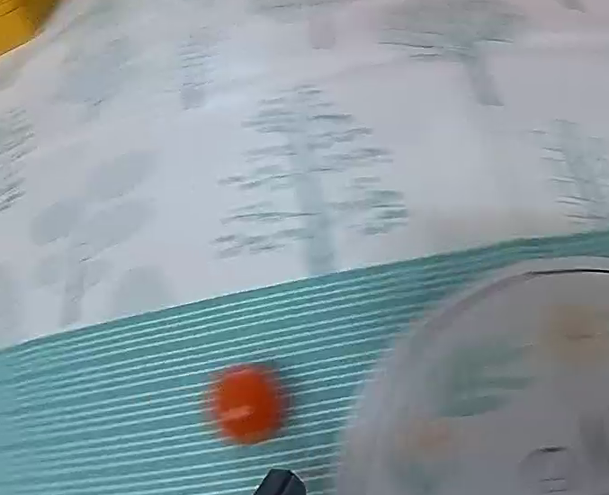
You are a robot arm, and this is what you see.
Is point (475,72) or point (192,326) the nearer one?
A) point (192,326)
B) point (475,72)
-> A
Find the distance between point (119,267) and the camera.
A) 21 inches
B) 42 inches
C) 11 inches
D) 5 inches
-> C
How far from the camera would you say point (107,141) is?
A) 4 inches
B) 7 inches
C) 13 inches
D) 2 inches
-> C
